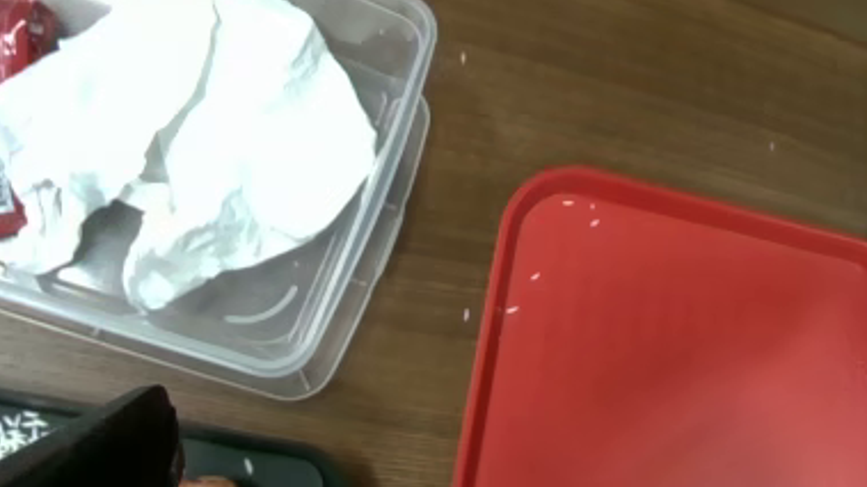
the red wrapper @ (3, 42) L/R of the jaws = left
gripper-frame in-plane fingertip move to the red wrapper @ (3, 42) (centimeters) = 26.7 to the left and 3.4 down
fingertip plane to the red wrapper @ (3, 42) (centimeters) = 28.0
